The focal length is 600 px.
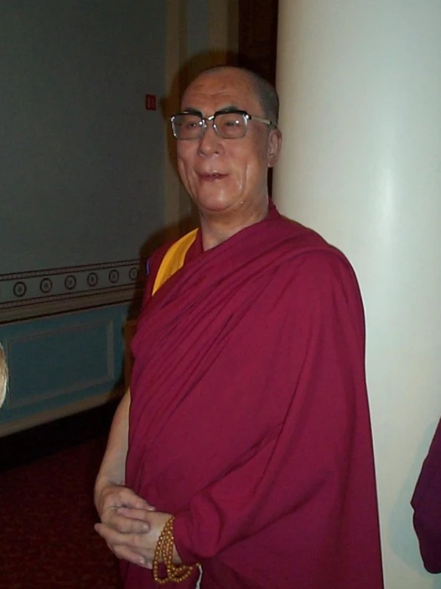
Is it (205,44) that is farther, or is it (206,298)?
(205,44)

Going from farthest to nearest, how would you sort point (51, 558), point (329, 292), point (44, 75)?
point (44, 75) → point (51, 558) → point (329, 292)

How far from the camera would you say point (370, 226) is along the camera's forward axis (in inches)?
46.4

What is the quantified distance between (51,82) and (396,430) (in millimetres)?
2744

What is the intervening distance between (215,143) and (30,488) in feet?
8.00

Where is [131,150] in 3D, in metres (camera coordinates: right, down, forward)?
(-0.55, -0.88, 3.69)

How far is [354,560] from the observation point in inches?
41.7

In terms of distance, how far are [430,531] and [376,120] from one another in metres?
0.77

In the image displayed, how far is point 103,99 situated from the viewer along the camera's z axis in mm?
3488

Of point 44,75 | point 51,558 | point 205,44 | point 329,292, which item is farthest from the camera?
point 205,44

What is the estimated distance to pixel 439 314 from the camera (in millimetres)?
1186

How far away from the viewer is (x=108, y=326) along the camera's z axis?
3.72 meters

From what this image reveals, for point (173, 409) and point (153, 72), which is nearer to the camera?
point (173, 409)

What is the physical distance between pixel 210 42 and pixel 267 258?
3037 millimetres

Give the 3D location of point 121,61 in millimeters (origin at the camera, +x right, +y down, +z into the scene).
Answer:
(-584, -1368, 3556)

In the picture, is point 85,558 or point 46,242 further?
point 46,242

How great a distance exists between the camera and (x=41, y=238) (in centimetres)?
327

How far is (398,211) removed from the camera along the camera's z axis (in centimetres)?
115

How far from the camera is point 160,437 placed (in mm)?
1102

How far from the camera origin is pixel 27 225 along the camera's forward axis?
3.19 meters

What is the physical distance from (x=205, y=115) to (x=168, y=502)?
735 mm

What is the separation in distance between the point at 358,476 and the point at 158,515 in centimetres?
36

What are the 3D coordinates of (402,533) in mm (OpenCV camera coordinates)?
(374, 489, 1229)
